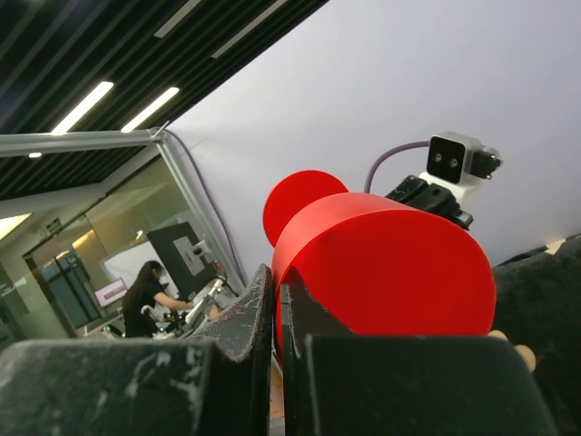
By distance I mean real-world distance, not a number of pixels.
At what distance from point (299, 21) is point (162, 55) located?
128.0 centimetres

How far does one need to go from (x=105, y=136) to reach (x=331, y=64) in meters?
0.550

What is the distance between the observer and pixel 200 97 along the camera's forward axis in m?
3.736

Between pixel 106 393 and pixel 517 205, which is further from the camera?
pixel 517 205

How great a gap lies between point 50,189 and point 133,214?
3.134 feet

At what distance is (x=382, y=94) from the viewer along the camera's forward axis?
0.769m

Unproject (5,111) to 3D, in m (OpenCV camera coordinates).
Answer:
(-1.969, -0.759, 2.434)

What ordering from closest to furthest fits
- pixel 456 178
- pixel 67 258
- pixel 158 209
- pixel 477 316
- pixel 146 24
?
pixel 477 316, pixel 456 178, pixel 146 24, pixel 158 209, pixel 67 258

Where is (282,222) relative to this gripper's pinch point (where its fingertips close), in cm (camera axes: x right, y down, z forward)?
(-0.2, -1.9, 12.0)

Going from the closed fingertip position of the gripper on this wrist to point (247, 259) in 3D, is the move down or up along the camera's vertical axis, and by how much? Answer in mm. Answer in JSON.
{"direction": "down", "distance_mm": 89}

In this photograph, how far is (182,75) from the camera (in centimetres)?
314.6

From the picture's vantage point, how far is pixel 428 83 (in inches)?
28.68

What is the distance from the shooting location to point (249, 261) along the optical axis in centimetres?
101.5

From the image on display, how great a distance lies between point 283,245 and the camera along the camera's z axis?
13.9cm

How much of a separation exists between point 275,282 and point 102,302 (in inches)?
162.84

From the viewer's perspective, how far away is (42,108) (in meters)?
2.593

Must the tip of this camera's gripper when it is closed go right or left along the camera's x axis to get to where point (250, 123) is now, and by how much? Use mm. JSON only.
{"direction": "left", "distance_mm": 99}

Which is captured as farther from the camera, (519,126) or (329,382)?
(519,126)

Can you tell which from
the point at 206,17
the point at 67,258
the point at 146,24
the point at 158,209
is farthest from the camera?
the point at 67,258

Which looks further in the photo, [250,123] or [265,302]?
[250,123]

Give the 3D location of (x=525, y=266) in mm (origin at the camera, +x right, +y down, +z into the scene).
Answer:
(434, 84, 651)

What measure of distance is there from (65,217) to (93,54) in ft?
10.433

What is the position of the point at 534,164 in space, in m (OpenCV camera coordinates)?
(0.481, -0.111, 0.694)

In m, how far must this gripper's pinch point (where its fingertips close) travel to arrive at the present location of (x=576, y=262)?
0.650

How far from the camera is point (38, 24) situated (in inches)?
74.88

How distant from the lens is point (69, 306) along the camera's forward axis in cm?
477.2

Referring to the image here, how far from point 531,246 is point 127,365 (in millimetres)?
869
